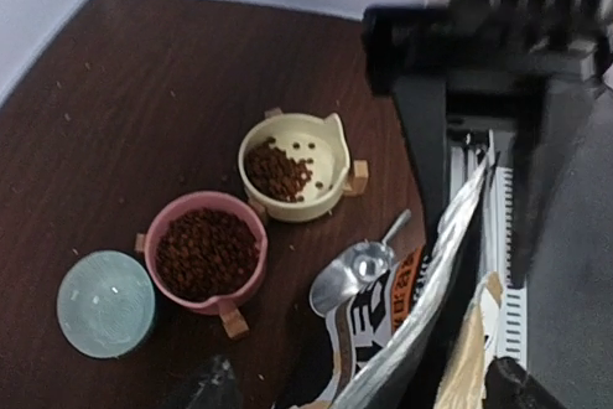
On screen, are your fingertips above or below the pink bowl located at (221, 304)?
below

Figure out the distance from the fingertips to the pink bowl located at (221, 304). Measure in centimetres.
30.6 cm

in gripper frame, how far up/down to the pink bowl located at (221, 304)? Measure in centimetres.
down by 18.0 cm

